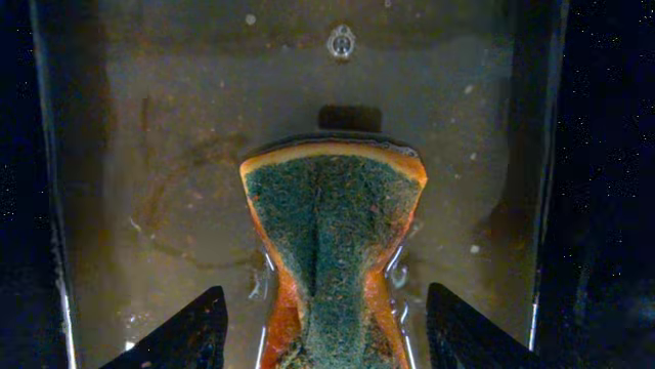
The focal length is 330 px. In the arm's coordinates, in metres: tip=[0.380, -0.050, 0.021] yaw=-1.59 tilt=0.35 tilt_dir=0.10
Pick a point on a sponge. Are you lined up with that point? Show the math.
Sponge: pixel (333, 190)
Spot straight below the gripper: (326, 300)
Error right in the image ≈ 0.001 m
Error up in the image ≈ 0.033 m
Image right, in the arm's axes = (cos(yaw), sin(yaw)) = (cos(-1.59), sin(-1.59)) = (-0.019, -1.000)
Image up, in the arm's axes = (-sin(yaw), cos(yaw)) = (1.000, -0.019)
Move = error right × image right + error up × image up = 0.001 × (-0.019, -1.000) + 0.033 × (1.000, -0.019) = (0.033, -0.002) m
New position = tip + move = (0.380, -0.050) + (0.033, -0.002) = (0.413, -0.052) m
Distance to move = √(0.033² + (-0.002)²) = 0.033 m
Lined up (within 0.02 m)? 0.033 ≥ 0.02, so no
